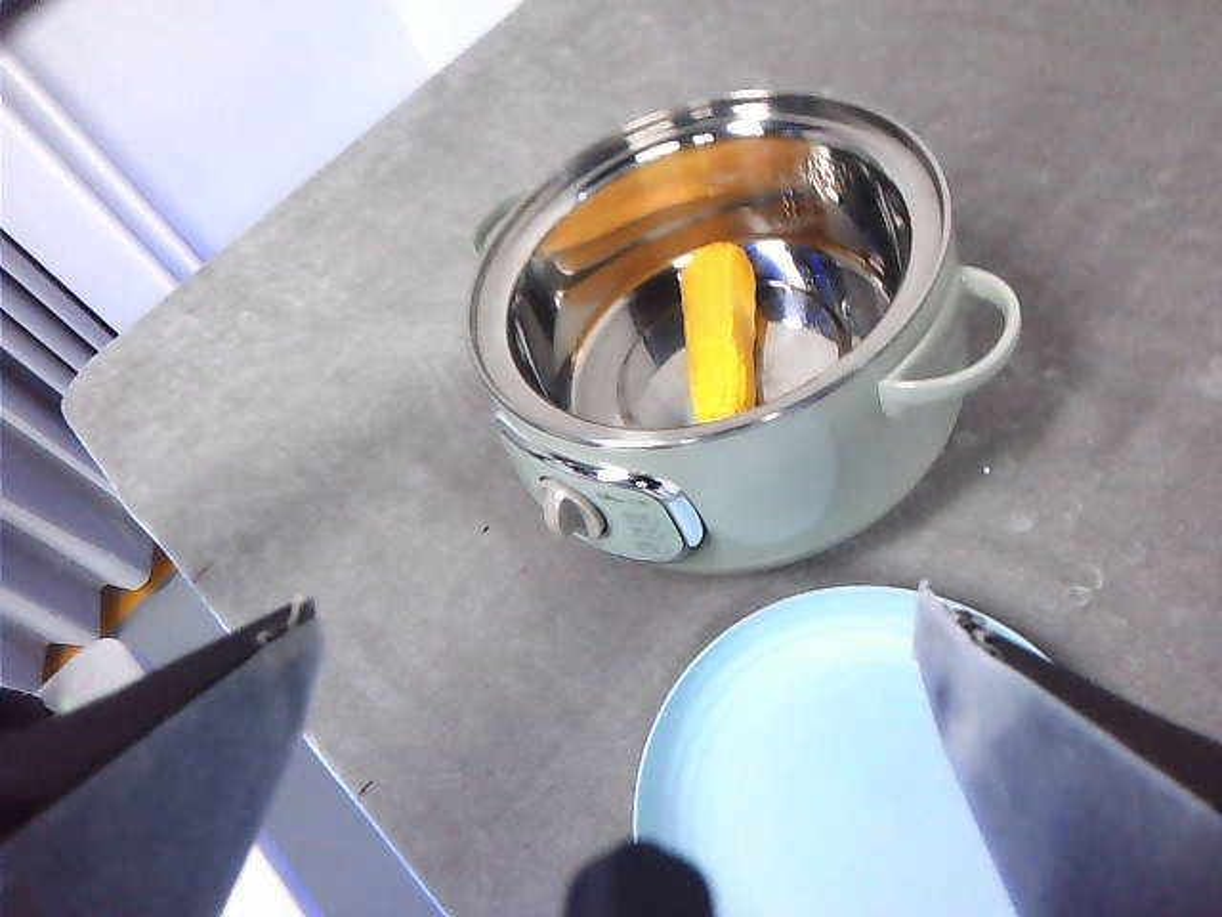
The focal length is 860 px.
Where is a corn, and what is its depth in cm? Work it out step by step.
Position in the image: (718, 276)
Endpoints: (685, 334), (754, 329)
Span in pixels = √((754 - 685)² + (334 - 329)²) = 69 px
Actual span ≈ 3.8 cm
Distance from the camera = focal length · actual span / span in pixels = 860 · 3.8 / 69 = 47.4 cm
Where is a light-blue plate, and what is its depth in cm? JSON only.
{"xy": [795, 772], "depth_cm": 38.8}
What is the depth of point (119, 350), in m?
0.784
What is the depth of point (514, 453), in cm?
42.0
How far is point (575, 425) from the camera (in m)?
0.373
